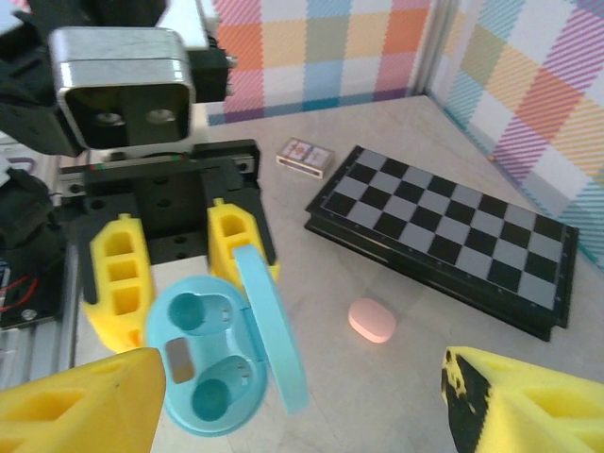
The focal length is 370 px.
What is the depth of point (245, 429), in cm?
38.9
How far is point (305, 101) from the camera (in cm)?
82.5
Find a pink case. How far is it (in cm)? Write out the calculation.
Position in the image: (370, 318)
Edge pixels: (351, 307), (391, 333)
Size in pixels = √((391 - 351)² + (333 - 307)²) = 48 px
Physical size ≈ 5.6 cm
Distance from the camera = focal length · physical size / size in pixels = 370 · 5.6 / 48 = 43.2 cm
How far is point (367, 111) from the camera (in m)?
0.78
